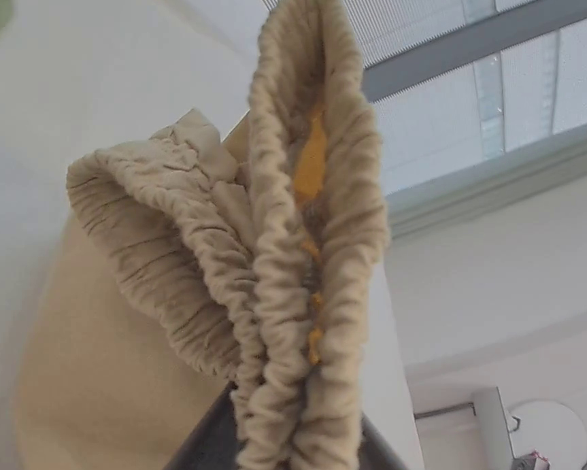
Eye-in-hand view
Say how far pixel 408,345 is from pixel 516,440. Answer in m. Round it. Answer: about 1.2 m
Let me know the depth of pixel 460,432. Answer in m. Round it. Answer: about 2.2 m
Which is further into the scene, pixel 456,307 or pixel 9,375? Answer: pixel 456,307
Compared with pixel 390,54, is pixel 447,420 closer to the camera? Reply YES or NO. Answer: NO
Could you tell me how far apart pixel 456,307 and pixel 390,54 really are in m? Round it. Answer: about 1.4 m
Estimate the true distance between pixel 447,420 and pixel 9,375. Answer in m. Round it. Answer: about 2.7 m
